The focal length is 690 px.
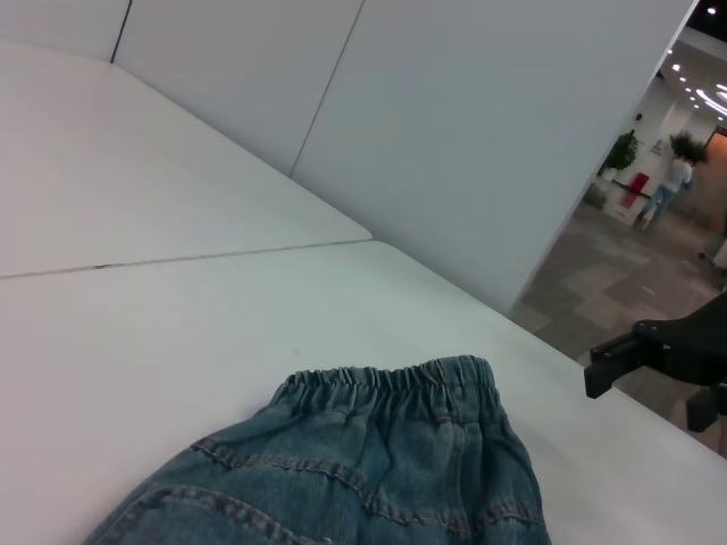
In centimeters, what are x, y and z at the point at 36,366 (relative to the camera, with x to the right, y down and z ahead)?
(-18.4, 5.2, 40.5)

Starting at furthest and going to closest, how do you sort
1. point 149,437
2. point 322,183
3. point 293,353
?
point 322,183 > point 293,353 > point 149,437

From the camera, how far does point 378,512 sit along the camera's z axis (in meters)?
0.367

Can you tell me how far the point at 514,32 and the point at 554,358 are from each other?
1.298 feet

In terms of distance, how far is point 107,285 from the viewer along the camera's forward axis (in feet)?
1.712

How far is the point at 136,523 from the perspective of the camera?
1.001 feet

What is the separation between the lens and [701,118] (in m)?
5.244

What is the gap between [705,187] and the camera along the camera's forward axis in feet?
17.632

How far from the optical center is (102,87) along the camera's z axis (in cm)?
102.4

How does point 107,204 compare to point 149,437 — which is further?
point 107,204

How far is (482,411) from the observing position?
0.445 m

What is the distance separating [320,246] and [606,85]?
0.378 meters

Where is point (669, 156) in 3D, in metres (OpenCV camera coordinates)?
(2.421, -0.926, 5.383)

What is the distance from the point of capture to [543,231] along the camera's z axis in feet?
2.836

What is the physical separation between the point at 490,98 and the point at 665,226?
17.090ft

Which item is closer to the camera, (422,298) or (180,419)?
(180,419)

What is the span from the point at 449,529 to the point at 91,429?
0.201m
